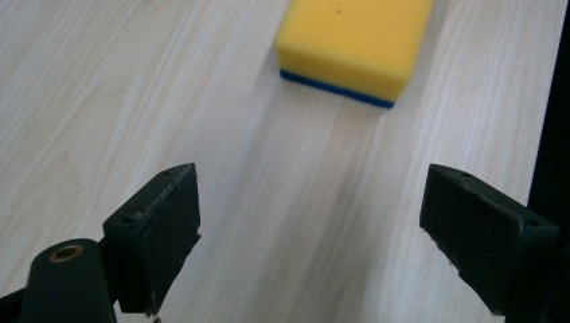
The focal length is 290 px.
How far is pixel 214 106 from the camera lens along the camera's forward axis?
7.02 inches

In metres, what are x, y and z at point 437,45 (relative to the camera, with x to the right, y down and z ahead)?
(0.092, -0.071, 0.176)

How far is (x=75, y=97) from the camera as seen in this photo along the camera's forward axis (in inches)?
7.42

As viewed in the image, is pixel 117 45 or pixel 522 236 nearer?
pixel 522 236

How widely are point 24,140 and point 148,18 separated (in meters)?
0.112

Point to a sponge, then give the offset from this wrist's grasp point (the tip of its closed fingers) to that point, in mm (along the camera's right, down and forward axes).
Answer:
[356, 43], offset (25, -64, 27)

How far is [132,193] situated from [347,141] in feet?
0.422

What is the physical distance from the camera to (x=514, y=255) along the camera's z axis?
0.212 ft

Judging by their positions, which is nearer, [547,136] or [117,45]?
[547,136]

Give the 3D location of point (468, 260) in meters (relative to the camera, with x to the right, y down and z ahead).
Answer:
(0.049, 0.027, 0.078)

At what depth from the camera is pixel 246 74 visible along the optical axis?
181 mm

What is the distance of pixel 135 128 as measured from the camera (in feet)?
0.590

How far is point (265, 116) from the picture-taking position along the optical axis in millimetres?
174

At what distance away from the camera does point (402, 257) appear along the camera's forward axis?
15.0cm

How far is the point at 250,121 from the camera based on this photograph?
0.570 feet

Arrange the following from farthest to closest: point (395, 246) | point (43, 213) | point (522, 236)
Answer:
point (43, 213)
point (395, 246)
point (522, 236)

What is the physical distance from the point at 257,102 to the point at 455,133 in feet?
0.375

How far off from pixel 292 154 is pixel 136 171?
94 mm
